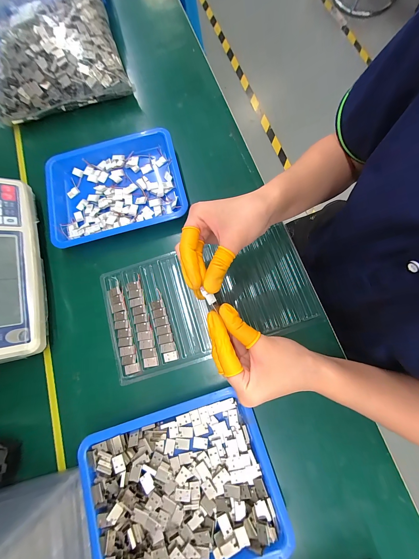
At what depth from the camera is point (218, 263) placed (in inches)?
8.73

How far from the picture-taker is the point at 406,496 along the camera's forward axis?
0.260m

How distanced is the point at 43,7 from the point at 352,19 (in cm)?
208.3

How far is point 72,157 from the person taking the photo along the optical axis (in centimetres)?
38.0

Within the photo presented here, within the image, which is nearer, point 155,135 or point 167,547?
point 167,547

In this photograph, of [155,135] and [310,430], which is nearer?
[310,430]

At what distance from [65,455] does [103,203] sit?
1.179ft

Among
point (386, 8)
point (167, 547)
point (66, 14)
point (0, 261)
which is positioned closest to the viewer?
point (167, 547)

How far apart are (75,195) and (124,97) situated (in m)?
0.216

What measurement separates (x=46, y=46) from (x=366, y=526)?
802 millimetres

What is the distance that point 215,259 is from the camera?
0.223m

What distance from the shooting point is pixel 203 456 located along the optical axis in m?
0.274

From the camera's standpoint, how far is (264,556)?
236 mm

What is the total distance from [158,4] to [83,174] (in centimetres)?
44.5

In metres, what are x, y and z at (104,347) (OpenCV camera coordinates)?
(-0.151, 0.098, 0.325)

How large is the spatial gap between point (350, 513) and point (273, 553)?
3.96 inches

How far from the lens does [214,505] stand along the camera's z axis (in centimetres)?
26.1

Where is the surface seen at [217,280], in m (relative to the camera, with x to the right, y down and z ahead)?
(0.008, 0.001, 0.222)

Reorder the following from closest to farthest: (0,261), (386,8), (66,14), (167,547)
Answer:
1. (167,547)
2. (0,261)
3. (66,14)
4. (386,8)

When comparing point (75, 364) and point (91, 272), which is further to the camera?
point (91, 272)

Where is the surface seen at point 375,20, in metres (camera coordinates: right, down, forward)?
(1.099, -1.715, 1.497)

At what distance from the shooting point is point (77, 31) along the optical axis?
37.3 centimetres

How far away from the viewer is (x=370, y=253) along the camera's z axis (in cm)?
23.4
